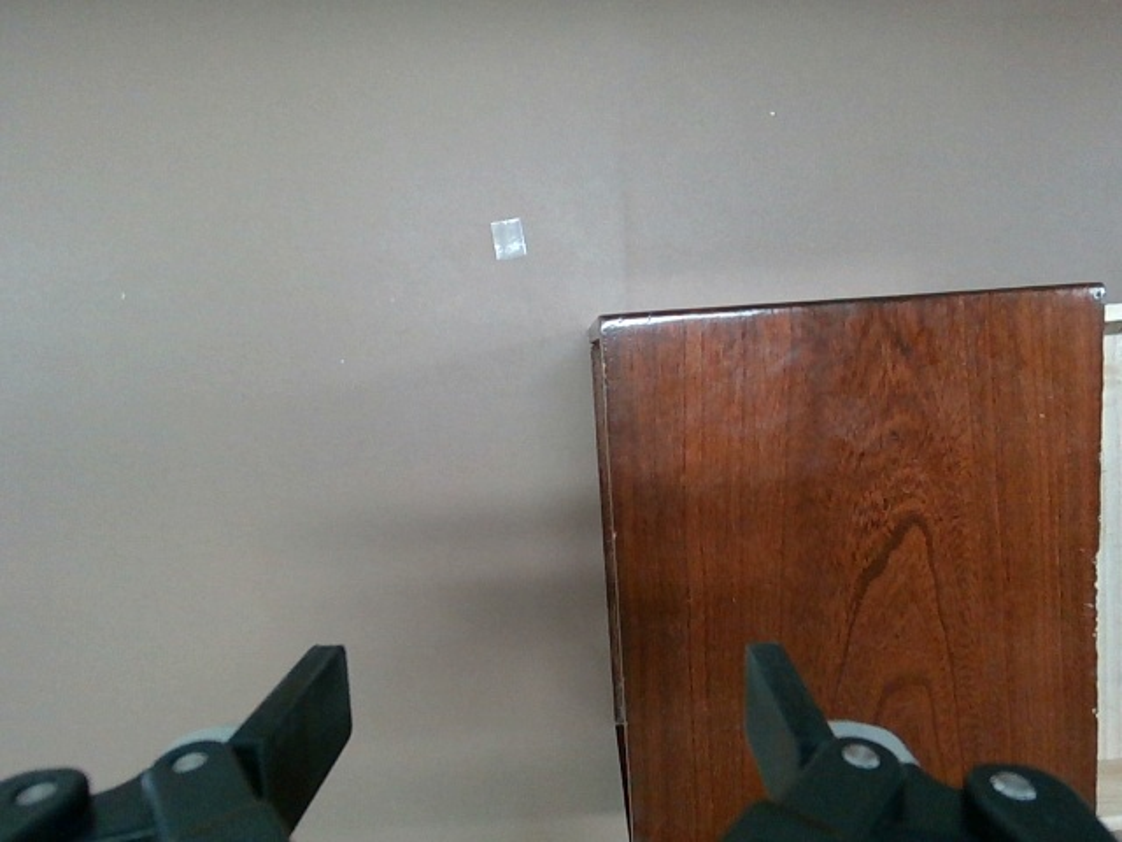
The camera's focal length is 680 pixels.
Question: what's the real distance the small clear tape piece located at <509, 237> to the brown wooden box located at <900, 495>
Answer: They're about 34.4 cm apart.

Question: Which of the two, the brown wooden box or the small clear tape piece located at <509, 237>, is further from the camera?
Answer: The small clear tape piece, it's more distant.

